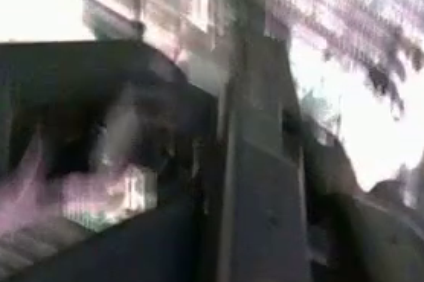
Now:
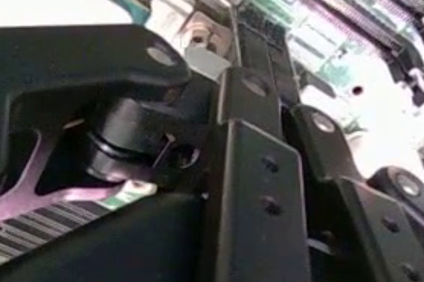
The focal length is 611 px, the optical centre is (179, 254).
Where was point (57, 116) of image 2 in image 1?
moved
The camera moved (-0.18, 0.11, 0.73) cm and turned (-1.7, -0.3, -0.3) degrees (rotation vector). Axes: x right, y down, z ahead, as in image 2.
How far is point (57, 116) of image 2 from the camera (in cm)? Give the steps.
In image 1: it moved, so can't triangulate
Depth by eye: about 9.2 cm
